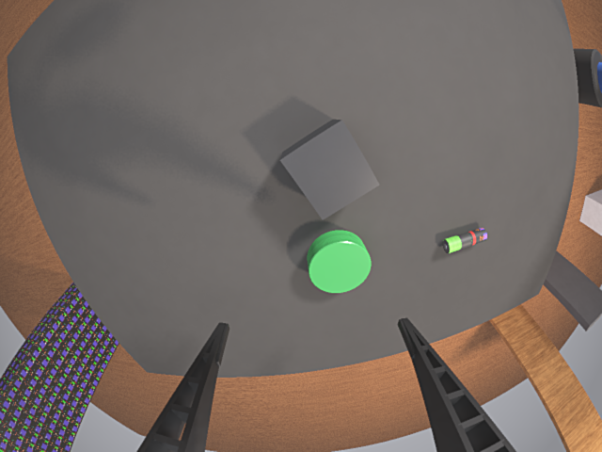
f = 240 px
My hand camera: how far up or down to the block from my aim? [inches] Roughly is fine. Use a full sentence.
According to the wrist camera, the block sits relative to the claw's center line at 3 inches up.
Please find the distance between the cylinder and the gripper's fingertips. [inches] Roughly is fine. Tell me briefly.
Measured from the fingertips, the cylinder is 3 inches away.
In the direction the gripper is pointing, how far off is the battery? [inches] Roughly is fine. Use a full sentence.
Projected onto the approach axis, the distance from the fingertips to the battery comes to 3 inches.
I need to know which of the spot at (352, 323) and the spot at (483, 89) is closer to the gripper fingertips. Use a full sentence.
Of the spot at (352, 323) and the spot at (483, 89), the one the claw is nearest to is the spot at (352, 323).
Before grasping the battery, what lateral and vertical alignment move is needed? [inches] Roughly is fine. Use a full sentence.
You point straight at the battery after moving 6 inches to the right and 0 inches up.
